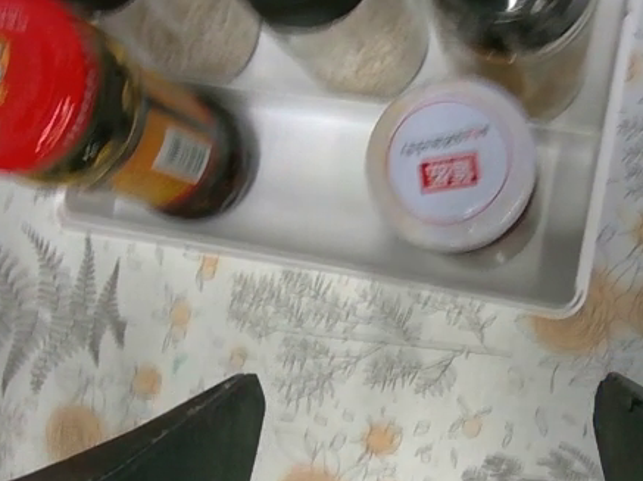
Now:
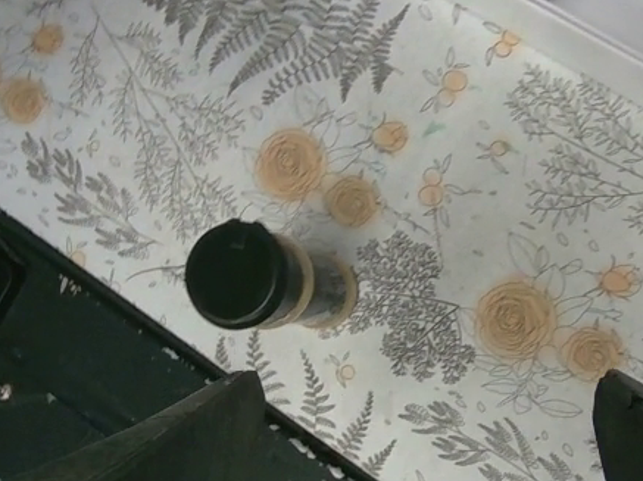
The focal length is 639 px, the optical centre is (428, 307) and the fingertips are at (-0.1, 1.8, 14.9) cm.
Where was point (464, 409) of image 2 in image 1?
out of view
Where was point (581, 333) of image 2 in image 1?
out of view
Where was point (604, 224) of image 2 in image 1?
[349, 393]
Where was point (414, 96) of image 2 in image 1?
[152, 339]
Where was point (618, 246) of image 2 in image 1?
[368, 408]
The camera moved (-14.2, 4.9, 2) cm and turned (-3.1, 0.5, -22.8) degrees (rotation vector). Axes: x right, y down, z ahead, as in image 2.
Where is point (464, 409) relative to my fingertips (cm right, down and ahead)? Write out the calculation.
In image 1: out of view, so can't triangulate
Estimated depth ≈ 32.4 cm
Right of the camera = (x - centre x) × depth / focal length = (464 - 428) × 32.4 / 639 = 1.8 cm
Down from the camera = (y - centre y) × depth / focal length = (409 - 307) × 32.4 / 639 = 5.2 cm
Offset = (right, down, depth) - fingertips = (1.8, 5.2, 32.4) - (-0.1, 1.8, 14.9) = (1.9, 3.4, 17.5) cm
Between the fingers? no
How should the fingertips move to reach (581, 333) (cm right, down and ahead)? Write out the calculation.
In image 1: out of view, so can't triangulate
Estimated depth ≈ 31.6 cm
Right of the camera = (x - centre x) × depth / focal length = (581 - 428) × 31.6 / 639 = 7.6 cm
Down from the camera = (y - centre y) × depth / focal length = (333 - 307) × 31.6 / 639 = 1.3 cm
Offset = (right, down, depth) - fingertips = (7.6, 1.3, 31.6) - (-0.1, 1.8, 14.9) = (7.7, -0.5, 16.7) cm
Between the fingers? no
